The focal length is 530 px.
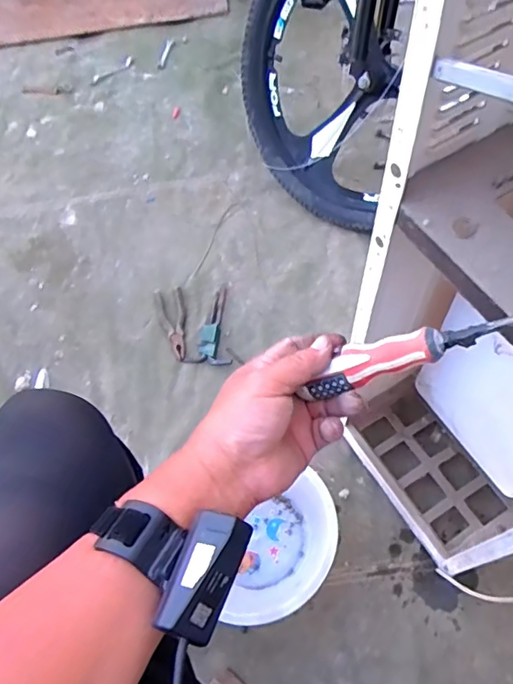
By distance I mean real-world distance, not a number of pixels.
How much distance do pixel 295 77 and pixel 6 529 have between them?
1262mm

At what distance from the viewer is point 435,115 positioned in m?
0.395

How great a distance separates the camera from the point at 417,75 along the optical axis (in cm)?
34.3

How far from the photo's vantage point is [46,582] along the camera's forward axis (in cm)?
30.7

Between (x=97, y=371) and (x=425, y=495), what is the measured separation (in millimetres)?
651

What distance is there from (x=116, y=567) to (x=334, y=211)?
3.077ft

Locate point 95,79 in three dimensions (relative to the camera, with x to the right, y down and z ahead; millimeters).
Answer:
(-415, -674, 1427)

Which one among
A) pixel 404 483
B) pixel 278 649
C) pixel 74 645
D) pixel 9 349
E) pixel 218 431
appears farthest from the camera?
pixel 9 349

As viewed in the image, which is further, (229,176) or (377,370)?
(229,176)

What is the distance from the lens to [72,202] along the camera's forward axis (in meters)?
1.261

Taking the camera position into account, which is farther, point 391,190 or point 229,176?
point 229,176

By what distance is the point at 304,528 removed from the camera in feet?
2.719

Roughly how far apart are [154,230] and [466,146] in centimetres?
85.7

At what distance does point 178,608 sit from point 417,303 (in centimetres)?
49.7

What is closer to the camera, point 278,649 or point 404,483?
point 278,649

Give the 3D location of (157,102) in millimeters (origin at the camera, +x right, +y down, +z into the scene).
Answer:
(-243, -592, 1364)

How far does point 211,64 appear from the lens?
54.77 inches

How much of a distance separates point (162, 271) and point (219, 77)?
561 mm

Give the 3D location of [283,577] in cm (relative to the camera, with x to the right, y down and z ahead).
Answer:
(4.2, 37.0, 80.5)

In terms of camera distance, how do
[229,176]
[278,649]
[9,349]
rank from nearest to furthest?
[278,649]
[9,349]
[229,176]

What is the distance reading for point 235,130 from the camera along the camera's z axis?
1.285 m

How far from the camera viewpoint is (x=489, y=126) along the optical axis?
1.484 ft

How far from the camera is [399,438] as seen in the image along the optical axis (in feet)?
2.875
